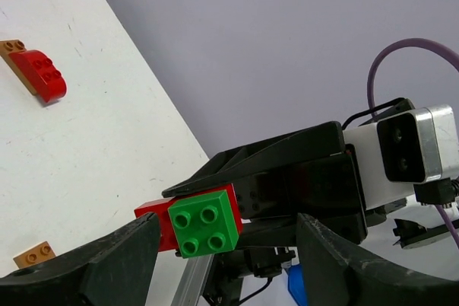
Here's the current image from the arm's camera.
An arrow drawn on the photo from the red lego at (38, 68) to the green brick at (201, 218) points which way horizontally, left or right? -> Right
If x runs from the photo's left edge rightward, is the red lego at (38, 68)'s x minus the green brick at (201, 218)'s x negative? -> Yes
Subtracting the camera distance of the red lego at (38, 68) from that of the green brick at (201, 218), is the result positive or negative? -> Negative
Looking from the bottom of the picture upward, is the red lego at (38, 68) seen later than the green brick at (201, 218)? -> Yes
